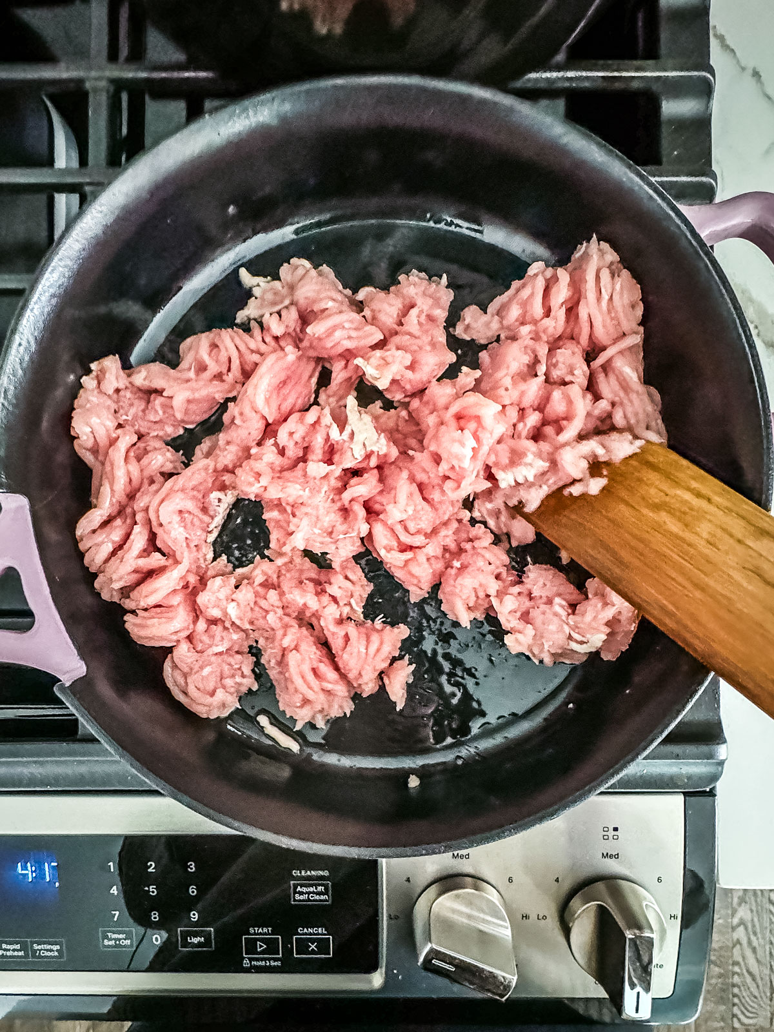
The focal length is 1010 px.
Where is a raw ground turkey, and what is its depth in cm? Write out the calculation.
Pixel: (361, 475)
Opposite edges: (93, 570), (642, 376)
Size in the image = √((642 − 93)² + (570 − 376)²) = 582 px
Actual size ≈ 24.8 cm
Depth = focal length × actual size / size in the image = 1010 × 24.8 / 582 = 43.0 cm
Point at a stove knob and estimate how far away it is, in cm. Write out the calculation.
Pixel: (617, 942)
Opposite edges: (601, 882), (640, 1021)
Size in the image = √((640 − 601)² + (1021 − 882)²) = 144 px
Actual size ≈ 5.7 cm
Depth = focal length × actual size / size in the image = 1010 × 5.7 / 144 = 40.0 cm
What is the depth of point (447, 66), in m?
0.397
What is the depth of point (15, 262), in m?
0.446
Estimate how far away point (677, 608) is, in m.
0.358
